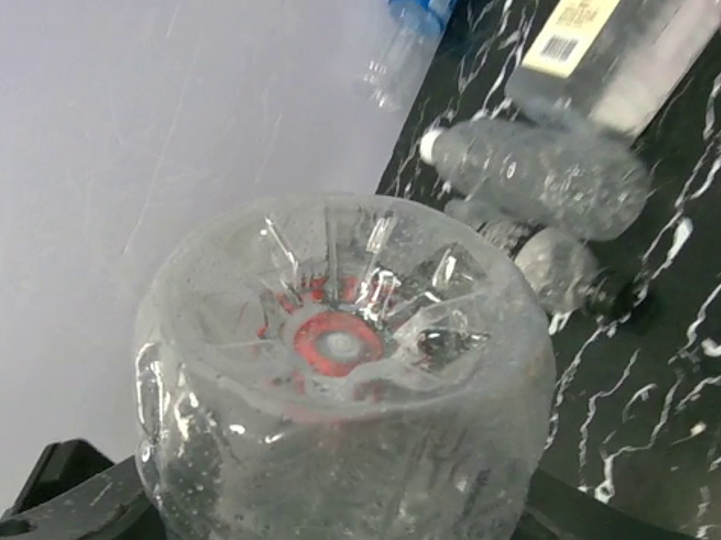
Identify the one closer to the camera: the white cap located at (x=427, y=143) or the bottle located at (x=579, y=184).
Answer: bottle
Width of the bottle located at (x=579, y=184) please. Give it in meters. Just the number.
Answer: 0.062
